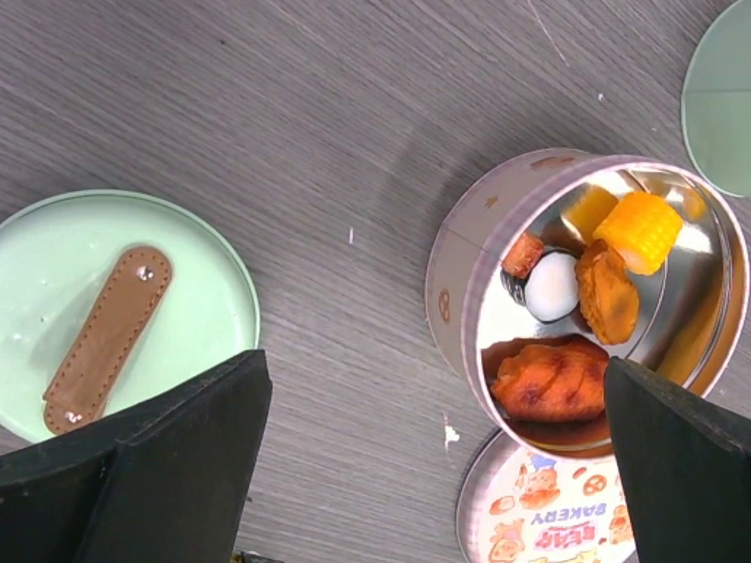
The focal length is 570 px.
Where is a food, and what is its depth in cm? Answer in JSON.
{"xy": [610, 301], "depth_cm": 27.3}
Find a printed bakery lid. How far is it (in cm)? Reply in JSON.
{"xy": [541, 522], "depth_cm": 32.6}
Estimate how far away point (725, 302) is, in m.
0.27
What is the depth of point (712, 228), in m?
0.26
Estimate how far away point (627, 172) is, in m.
0.25
